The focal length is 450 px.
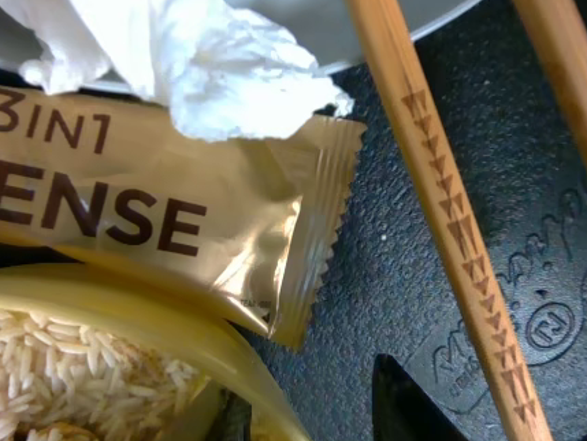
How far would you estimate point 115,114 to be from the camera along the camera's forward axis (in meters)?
0.08

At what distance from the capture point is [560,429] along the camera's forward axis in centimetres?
12.8

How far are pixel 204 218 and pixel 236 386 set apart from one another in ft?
0.10

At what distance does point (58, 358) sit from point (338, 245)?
65 mm

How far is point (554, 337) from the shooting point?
0.12 m

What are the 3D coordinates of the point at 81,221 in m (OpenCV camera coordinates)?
(-0.036, 0.000, 0.078)

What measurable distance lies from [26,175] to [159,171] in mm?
22

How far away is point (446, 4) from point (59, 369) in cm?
11.0

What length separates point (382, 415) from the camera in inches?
3.25

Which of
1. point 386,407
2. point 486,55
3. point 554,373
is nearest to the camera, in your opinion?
point 386,407

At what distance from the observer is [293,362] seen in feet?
0.37

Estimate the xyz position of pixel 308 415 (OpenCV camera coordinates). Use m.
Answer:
(0.004, 0.052, 0.117)

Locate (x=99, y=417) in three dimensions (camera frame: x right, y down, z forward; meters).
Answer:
(-0.041, 0.041, 0.095)

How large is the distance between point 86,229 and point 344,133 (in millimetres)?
49

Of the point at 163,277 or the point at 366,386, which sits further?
the point at 366,386

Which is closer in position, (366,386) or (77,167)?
(77,167)

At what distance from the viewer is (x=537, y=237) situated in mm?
113

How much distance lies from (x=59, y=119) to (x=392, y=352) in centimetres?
9.2

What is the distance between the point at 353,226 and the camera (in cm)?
10.7

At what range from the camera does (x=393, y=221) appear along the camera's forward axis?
0.11 metres

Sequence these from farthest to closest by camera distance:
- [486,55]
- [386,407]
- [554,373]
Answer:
[554,373]
[486,55]
[386,407]

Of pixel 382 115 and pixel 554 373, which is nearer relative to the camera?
pixel 382 115

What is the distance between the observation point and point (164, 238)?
7.8 cm
